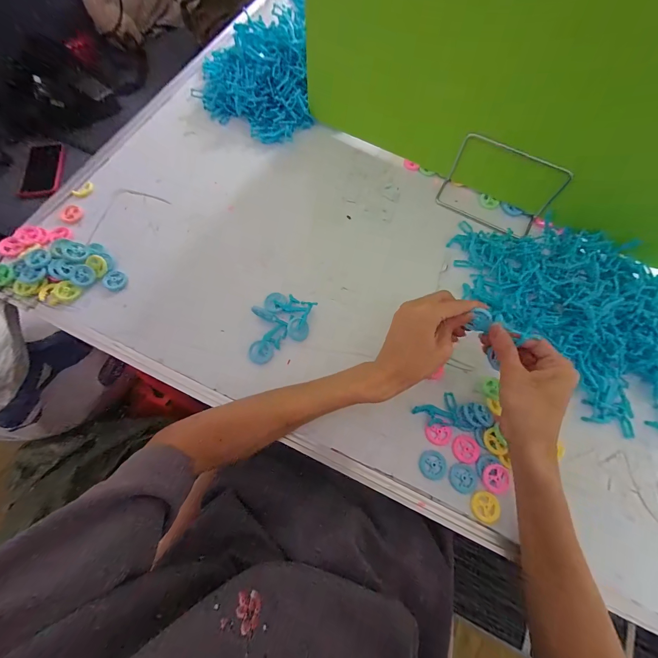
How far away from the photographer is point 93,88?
0.80 m

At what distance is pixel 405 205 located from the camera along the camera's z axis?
47.0 centimetres

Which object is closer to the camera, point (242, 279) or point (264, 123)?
point (242, 279)

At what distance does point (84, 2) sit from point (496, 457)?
4.619 ft

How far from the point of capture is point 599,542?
32.0cm

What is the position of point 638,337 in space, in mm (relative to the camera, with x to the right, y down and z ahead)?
(382, 10, 366)

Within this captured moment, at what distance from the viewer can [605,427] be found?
1.164 feet

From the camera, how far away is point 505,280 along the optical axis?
40.6cm

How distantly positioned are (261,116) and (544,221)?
1.591 feet

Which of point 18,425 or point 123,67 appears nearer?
point 18,425

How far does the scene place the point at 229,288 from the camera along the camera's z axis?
0.40 meters

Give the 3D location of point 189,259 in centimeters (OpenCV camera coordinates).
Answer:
(-19.0, -9.5, 40.5)

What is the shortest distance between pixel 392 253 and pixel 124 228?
0.39 m

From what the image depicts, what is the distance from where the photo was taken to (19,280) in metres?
0.39

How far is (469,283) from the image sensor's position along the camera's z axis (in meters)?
0.42

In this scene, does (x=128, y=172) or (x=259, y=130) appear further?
(x=259, y=130)

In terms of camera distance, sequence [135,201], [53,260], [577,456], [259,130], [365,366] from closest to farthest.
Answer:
[365,366]
[577,456]
[53,260]
[135,201]
[259,130]

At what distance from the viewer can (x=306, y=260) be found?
1.405 ft

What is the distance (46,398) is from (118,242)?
34.1 cm

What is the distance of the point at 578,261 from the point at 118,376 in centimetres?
84.8

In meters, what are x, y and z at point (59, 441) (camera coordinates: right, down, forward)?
(-0.535, 0.223, 0.588)

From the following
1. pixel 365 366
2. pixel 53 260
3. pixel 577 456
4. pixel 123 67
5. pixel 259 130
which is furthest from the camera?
pixel 123 67

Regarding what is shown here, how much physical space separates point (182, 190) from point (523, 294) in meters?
0.52
